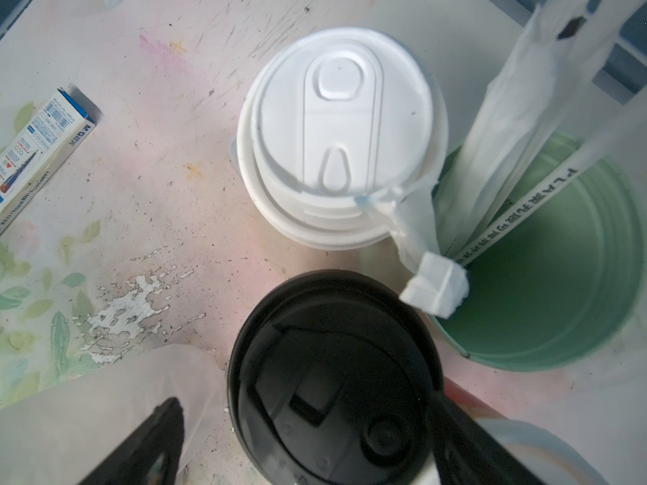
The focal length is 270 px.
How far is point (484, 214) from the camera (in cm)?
14.8
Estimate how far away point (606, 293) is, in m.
0.14
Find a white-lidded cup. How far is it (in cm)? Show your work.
Position in the image: (343, 128)
Edge pixels: (259, 73), (401, 187)
Size in pixels = sqrt((401 - 259)**2 + (187 - 73)**2) = 182 px
True size ~ 7.3 cm
Distance from the camera = focal length * true size / size in pixels = 270 * 7.3 / 182 = 10.8 cm
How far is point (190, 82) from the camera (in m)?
0.31
